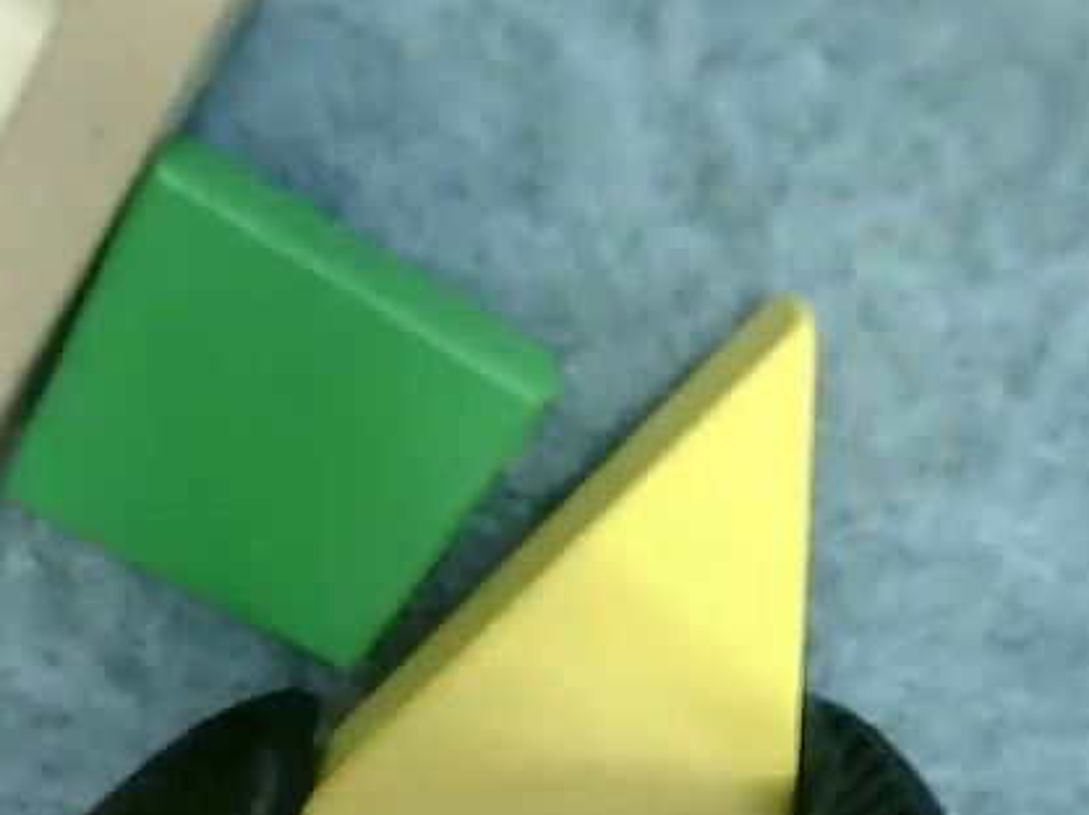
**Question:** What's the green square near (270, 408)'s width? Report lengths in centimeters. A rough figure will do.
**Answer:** About 3cm.

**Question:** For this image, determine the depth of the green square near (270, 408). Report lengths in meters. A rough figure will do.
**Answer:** About 0.09m.

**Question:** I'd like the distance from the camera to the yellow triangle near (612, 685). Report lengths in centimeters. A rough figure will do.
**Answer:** About 10cm.

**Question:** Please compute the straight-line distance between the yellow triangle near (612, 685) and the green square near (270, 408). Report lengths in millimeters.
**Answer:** About 37mm.

